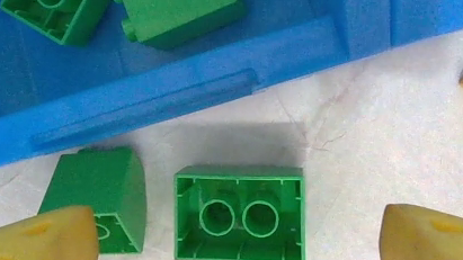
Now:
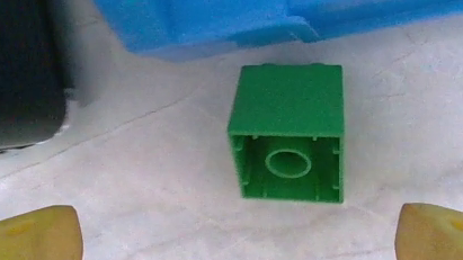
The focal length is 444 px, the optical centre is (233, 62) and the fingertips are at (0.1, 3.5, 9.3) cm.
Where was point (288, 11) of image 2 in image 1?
[32, 149]
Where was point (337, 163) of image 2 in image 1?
[122, 229]
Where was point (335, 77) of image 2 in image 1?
[121, 160]
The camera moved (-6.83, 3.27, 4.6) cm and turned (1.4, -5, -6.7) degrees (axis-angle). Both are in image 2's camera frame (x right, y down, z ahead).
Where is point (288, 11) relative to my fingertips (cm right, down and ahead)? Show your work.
Same point in image 1: (32, 149)
Lens distortion: small
Corrected for the turn = (32, 149) rotated by (-1.4, 5, 6.7) degrees = (67, 136)
Shift in x = 67 - 288 = -221 px
Pixels from centre = 67 - 233 = -166 px
Depth = (focal length * move right - pixels from centre * move ahead) / shift = (444 * (-6.83) - (-166) * 4.6) / (-221) = (-3032.52 - (-763.6)) / (-221) = -2268.92 / (-221) = 10.3 cm
Right of the camera = (x - centre x) * depth / focal length = (288 - 233) * 10.3 / 444 = 1.3 cm
Down from the camera = (y - centre y) * depth / focal length = (11 - 62) * 10.3 / 444 = -1.2 cm
From the fingertips = (right, down, depth) - fingertips = (1.3, -1.2, 10.3) - (0.1, 3.5, 9.3) = (1.2, -4.7, 1.0) cm
Between the fingers? no
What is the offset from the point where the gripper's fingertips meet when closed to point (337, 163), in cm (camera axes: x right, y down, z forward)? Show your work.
Same point in image 1: (122, 229)
Lens distortion: small
Corrected for the turn = (122, 229) rotated by (-1.4, 5, 6.7) degrees = (142, 226)
Shift in x = 142 - 337 = -195 px
Pixels from centre = 142 - 233 = -91 px
Depth = (focal length * move right - pixels from centre * move ahead) / shift = (444 * (-6.83) - (-91) * 4.6) / (-195) = (-3032.52 - (-418.6)) / (-195) = -2613.92 / (-195) = 13.4 cm
Right of the camera = (x - centre x) * depth / focal length = (337 - 233) * 13.4 / 444 = 3.1 cm
Down from the camera = (y - centre y) * depth / focal length = (163 - 62) * 13.4 / 444 = 3.0 cm
From the fingertips = (right, down, depth) - fingertips = (3.1, 3.0, 13.4) - (0.1, 3.5, 9.3) = (3.0, -0.5, 4.1) cm
Between the fingers? no
